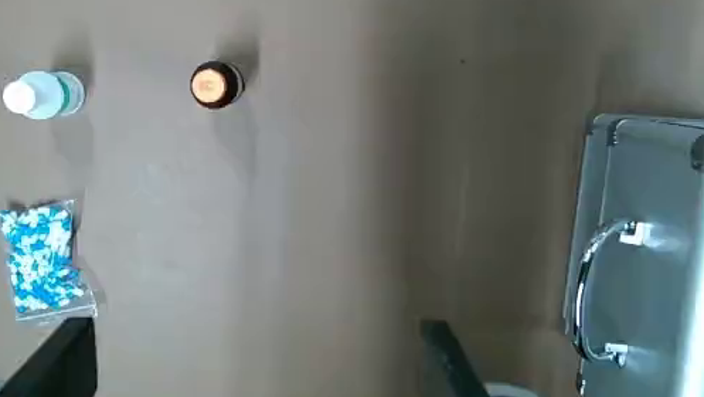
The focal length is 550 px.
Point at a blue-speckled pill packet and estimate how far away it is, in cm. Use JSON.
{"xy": [50, 289], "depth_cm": 60.4}
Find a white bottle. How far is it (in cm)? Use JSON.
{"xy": [40, 95], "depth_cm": 50.0}
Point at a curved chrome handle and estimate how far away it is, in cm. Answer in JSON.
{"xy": [609, 353], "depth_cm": 41.4}
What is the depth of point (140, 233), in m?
0.60
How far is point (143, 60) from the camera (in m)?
0.58
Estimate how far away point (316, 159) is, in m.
0.59
